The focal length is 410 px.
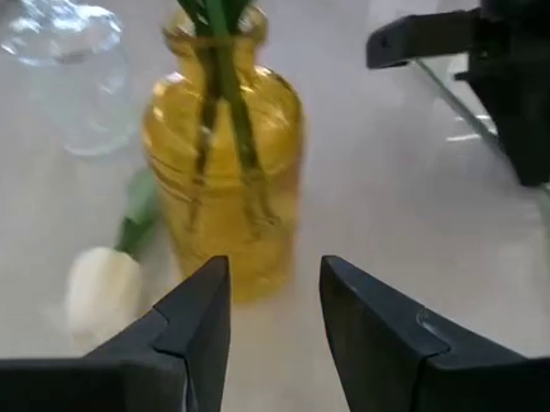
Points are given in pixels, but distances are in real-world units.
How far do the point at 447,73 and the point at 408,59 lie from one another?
16.6 centimetres

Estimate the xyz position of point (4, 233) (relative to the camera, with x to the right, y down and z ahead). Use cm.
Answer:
(-16.4, 1.7, 23.5)

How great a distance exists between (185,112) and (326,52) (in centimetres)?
28.1

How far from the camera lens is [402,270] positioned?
23.0 centimetres

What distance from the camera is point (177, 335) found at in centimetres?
6.4

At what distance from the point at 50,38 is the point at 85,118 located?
52mm

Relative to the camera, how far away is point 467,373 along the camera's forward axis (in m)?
0.05

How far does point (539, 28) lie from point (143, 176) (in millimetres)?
238

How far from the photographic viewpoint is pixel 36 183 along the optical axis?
0.866ft

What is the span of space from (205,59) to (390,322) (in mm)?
100

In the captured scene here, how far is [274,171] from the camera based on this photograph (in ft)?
0.52

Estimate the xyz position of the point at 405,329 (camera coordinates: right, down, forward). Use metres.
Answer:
(0.021, 0.020, 0.068)

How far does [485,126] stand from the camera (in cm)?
32.1

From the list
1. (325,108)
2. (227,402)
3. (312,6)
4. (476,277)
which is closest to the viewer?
(227,402)

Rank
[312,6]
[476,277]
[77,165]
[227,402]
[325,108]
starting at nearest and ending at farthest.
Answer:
[227,402]
[476,277]
[77,165]
[325,108]
[312,6]

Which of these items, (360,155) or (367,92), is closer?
(360,155)

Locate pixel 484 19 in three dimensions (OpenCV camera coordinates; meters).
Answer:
(0.114, -0.102, 0.235)

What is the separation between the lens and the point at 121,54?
255 millimetres

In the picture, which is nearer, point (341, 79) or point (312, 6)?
point (341, 79)

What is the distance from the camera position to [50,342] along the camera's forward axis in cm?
19.1

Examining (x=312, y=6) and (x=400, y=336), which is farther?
(x=312, y=6)

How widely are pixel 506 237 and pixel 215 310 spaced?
0.22 meters

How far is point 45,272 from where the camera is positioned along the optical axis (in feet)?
0.71
